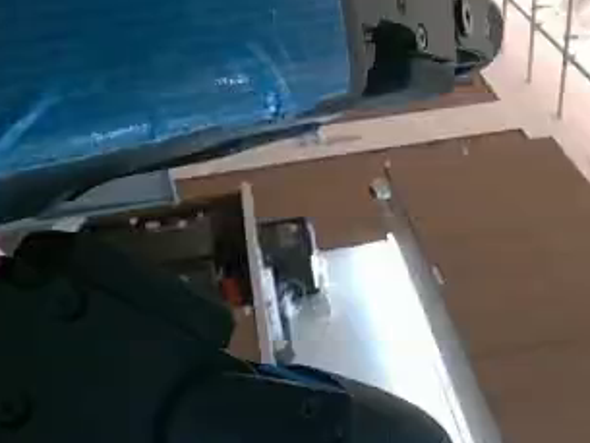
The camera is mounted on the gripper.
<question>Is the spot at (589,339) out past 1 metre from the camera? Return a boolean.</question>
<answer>true</answer>
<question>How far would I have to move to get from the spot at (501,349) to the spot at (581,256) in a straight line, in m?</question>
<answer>0.64</answer>
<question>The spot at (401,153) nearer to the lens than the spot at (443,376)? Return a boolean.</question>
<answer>false</answer>
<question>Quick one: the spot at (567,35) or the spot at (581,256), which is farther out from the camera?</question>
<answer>spot at (567,35)</answer>
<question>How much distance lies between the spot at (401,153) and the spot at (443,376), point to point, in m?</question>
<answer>1.29</answer>
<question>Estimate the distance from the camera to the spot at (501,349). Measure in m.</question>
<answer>2.70</answer>
